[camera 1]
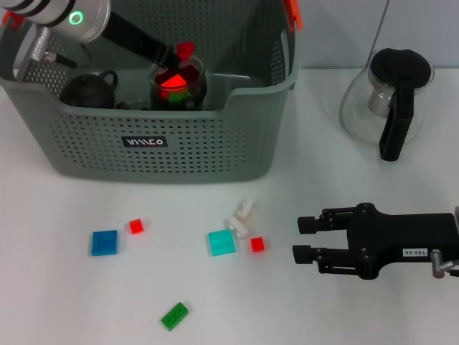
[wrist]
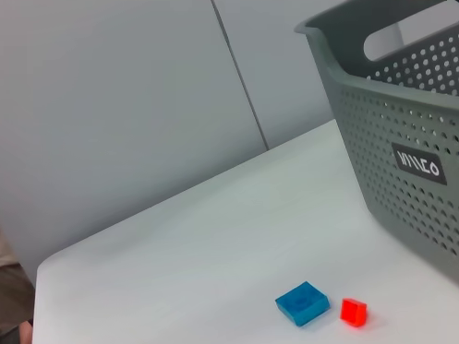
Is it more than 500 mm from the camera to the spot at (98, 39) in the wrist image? Yes.
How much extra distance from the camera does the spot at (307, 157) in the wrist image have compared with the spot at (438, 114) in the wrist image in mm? Approximately 419 mm.
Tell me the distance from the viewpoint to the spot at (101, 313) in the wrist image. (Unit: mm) Approximately 579 mm.
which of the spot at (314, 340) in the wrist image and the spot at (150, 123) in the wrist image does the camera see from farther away The spot at (150, 123) in the wrist image.
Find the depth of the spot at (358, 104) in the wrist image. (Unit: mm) Approximately 430 mm.
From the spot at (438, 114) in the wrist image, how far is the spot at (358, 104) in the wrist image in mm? Approximately 104 mm.
